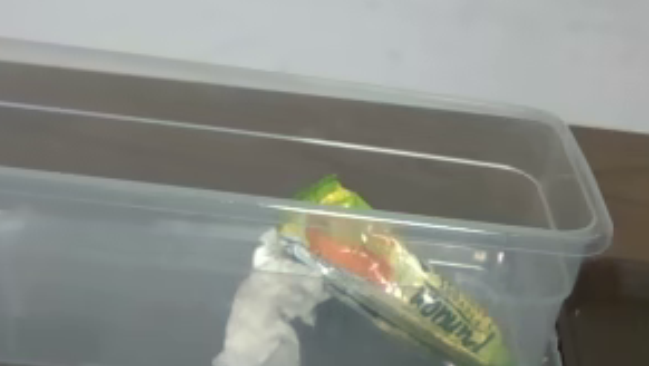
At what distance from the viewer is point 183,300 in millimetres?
293

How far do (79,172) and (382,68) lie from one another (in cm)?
26.2

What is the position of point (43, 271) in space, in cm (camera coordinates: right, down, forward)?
(-10.6, 3.4, 29.3)

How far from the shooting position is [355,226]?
0.26m

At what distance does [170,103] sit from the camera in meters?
0.39

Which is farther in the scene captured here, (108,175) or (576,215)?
(108,175)

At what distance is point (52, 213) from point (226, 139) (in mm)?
134

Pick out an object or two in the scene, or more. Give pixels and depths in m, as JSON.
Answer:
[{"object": "tissue", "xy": [266, 320], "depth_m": 0.295}, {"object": "snack wrapper", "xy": [398, 275], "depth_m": 0.275}]

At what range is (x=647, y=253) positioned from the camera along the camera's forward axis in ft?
1.43

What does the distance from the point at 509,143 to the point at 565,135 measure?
36 millimetres

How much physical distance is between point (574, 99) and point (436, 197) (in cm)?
25.5

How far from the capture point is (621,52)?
22.14 inches

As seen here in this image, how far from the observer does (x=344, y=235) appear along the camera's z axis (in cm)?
26.6

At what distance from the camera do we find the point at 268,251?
27.4 cm

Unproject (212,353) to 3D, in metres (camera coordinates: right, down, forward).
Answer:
(-0.046, 0.071, 0.308)

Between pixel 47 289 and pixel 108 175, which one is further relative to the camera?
pixel 108 175

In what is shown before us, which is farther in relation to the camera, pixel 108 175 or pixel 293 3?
pixel 293 3

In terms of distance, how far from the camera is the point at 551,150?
34.0 centimetres
